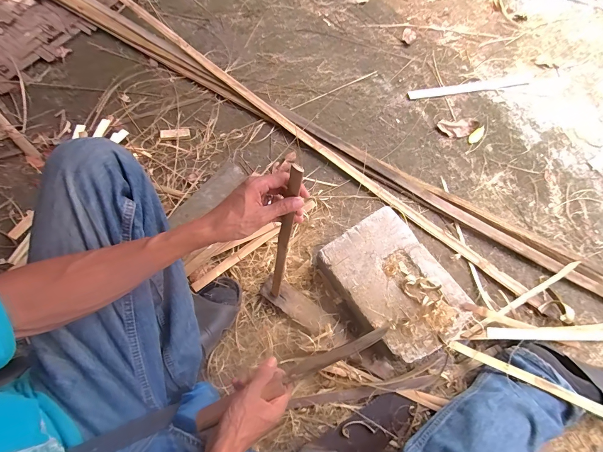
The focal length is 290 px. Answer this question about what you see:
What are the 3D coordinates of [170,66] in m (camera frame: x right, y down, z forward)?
(-0.378, -0.463, 0.853)

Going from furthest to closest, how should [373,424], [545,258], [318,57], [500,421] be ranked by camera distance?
1. [318,57]
2. [545,258]
3. [373,424]
4. [500,421]

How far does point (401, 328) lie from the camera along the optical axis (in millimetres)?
568

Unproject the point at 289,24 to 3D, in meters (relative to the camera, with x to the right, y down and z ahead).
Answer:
(-0.038, -0.639, 0.933)

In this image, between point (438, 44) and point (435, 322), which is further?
point (438, 44)

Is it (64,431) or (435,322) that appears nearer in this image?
(64,431)

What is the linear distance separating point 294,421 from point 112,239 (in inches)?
18.66

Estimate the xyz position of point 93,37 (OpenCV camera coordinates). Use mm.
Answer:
(-620, -562, 878)

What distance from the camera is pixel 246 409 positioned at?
388 mm

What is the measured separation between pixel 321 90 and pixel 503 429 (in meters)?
0.876

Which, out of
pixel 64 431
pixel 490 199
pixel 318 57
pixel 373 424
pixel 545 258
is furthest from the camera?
pixel 318 57

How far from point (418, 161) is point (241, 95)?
1.716 feet

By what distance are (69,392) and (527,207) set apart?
997 millimetres

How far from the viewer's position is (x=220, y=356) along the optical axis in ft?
2.033

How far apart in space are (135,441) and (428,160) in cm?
83.5

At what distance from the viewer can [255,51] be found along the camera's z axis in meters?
0.896

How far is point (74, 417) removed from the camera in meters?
0.349

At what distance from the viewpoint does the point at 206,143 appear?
784 millimetres

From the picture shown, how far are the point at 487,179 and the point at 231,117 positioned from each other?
0.718 meters

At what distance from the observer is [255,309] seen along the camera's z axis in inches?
25.91

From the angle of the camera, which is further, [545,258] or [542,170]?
[542,170]

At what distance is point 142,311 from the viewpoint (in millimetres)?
414

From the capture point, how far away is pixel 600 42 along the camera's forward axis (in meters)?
0.965
